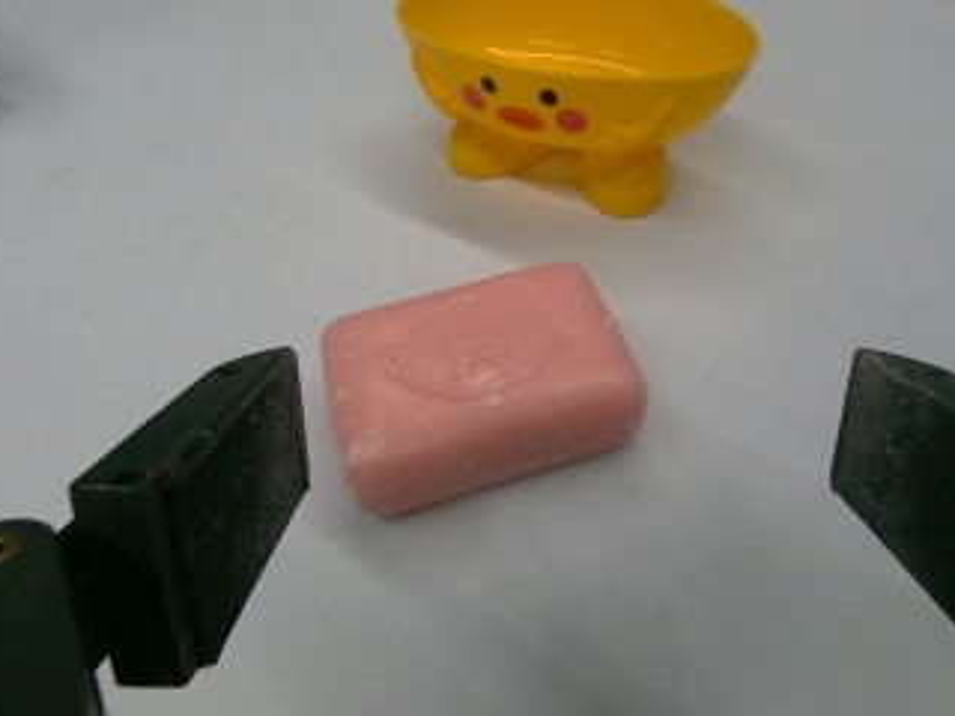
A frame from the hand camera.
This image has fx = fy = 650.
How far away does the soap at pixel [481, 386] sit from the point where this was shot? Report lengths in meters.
around 0.156 m
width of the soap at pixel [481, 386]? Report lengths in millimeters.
around 52 mm
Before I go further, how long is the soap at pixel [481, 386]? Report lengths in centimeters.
around 7.4 cm
